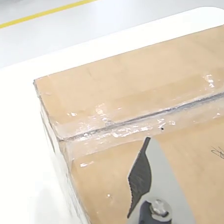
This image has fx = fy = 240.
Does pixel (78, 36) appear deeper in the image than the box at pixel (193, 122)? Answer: Yes.
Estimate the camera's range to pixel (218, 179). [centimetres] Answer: 22.3 centimetres.
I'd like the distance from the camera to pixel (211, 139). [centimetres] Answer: 24.7 centimetres.
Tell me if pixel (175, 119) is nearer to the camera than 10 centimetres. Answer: No.
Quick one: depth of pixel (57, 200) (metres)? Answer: 0.333 metres.
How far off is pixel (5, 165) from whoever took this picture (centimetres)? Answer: 36.3 centimetres.
